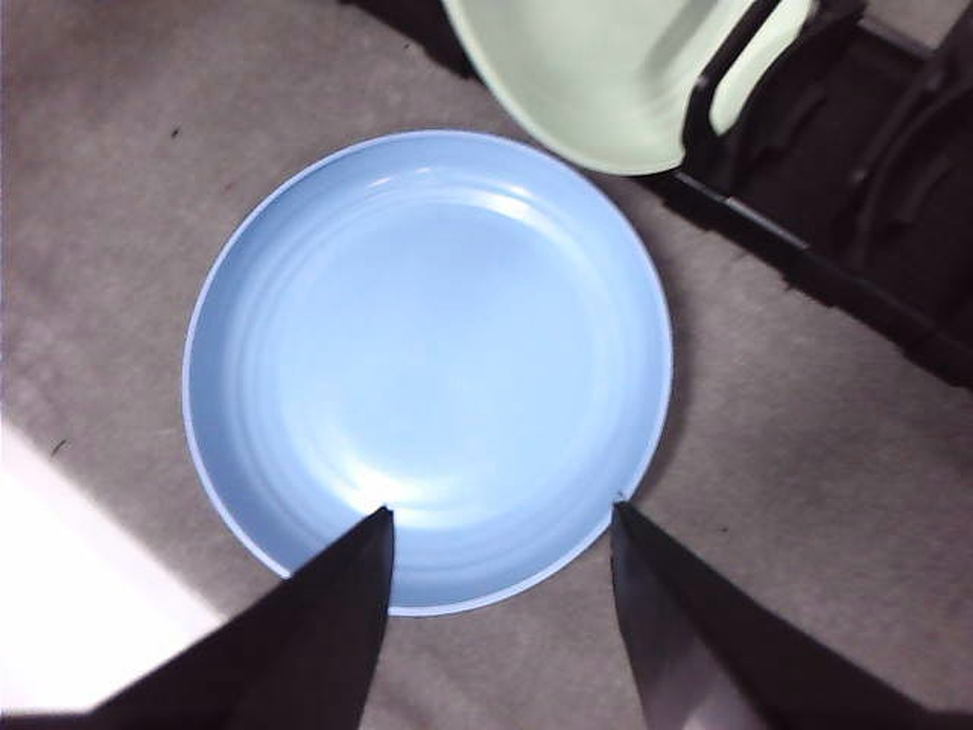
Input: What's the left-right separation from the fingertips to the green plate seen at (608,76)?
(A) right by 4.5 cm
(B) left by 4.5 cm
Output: (A) right by 4.5 cm
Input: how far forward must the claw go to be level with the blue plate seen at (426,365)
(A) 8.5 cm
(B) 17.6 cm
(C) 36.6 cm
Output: (B) 17.6 cm
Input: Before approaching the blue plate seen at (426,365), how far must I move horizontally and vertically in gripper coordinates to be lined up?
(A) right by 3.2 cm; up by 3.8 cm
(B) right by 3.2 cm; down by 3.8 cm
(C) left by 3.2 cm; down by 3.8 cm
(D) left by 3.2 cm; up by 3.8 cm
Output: (C) left by 3.2 cm; down by 3.8 cm
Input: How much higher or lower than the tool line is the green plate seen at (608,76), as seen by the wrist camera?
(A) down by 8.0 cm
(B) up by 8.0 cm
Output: (B) up by 8.0 cm
